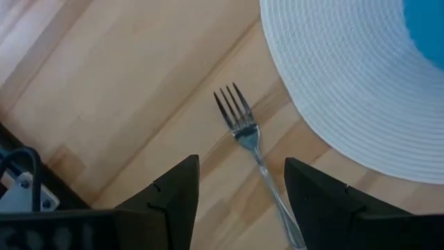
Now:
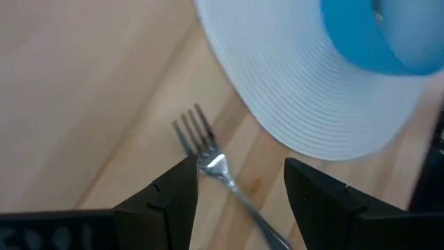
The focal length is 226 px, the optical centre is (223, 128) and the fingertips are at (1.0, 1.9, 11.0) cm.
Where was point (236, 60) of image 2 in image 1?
[287, 52]
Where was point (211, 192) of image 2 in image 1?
[240, 160]
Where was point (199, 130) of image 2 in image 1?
[239, 107]
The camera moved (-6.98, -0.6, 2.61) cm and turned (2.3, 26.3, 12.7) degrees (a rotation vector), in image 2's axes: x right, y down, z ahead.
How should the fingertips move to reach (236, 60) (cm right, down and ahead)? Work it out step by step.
In image 1: (287, 52)
Lens distortion: small
Without the rotation = (287, 52) rotated by (-2.3, -26.3, -12.7) degrees = (165, 62)
Disparity in x = 165 - 236 = -71 px
Pixels from centre = 165 - 223 = -58 px
Depth = (focal length * move right - pixels from centre * move ahead) / disparity = (226 * (-6.98) - (-58) * 2.61) / (-71) = (-1577.48 - (-151.38)) / (-71) = -1426.1 / (-71) = 20.1 cm
Right of the camera = (x - centre x) * depth / focal length = (236 - 223) * 20.1 / 226 = 1.2 cm
Down from the camera = (y - centre y) * depth / focal length = (60 - 128) * 20.1 / 226 = -6.0 cm
Offset = (right, down, depth) - fingertips = (1.2, -6.0, 20.1) - (1.0, 1.9, 11.0) = (0.2, -7.9, 9.1) cm
Would closing now pinch that exact spot? no
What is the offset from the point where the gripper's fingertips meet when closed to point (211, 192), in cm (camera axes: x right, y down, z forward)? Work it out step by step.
In image 1: (240, 160)
Lens distortion: small
Without the rotation = (240, 160) rotated by (-2.3, -26.3, -12.7) degrees = (141, 179)
Disparity in x = 141 - 211 = -70 px
Pixels from centre = 141 - 223 = -82 px
Depth = (focal length * move right - pixels from centre * move ahead) / disparity = (226 * (-6.98) - (-82) * 2.61) / (-70) = (-1577.48 - (-214.02)) / (-70) = -1363.46 / (-70) = 19.5 cm
Right of the camera = (x - centre x) * depth / focal length = (211 - 223) * 19.5 / 226 = -1.0 cm
Down from the camera = (y - centre y) * depth / focal length = (192 - 128) * 19.5 / 226 = 5.5 cm
Offset = (right, down, depth) - fingertips = (-1.0, 5.5, 19.5) - (1.0, 1.9, 11.0) = (-2.0, 3.6, 8.5) cm
Would closing now pinch that exact spot? no
